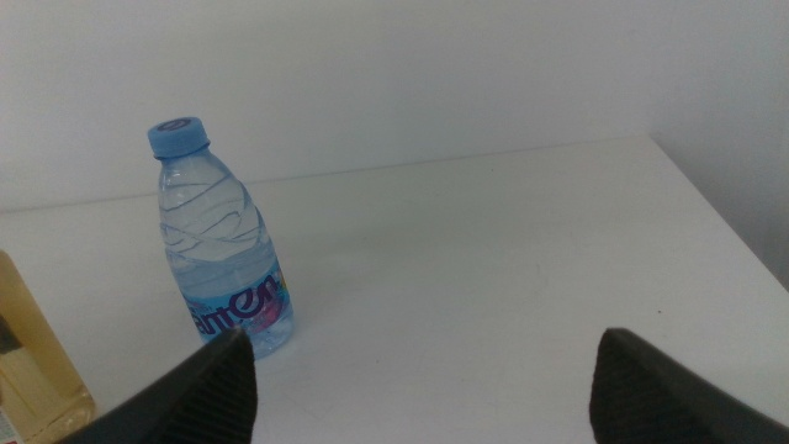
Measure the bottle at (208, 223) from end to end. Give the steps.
Actual span: about 16.5 cm
Endpoints: (168, 122), (261, 356)
Span in pixels = sqrt((261 - 168)^2 + (356 - 122)^2) = 252 px
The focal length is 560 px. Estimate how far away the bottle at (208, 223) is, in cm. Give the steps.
Distance from the camera = focal length * actual span / span in pixels = 560 * 16.5 / 252 = 36.7 cm
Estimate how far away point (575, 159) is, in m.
0.594
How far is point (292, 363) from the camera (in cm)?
37.5
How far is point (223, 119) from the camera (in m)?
0.625
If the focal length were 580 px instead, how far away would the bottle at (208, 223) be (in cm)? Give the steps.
Distance from the camera = focal length * actual span / span in pixels = 580 * 16.5 / 252 = 38.0 cm
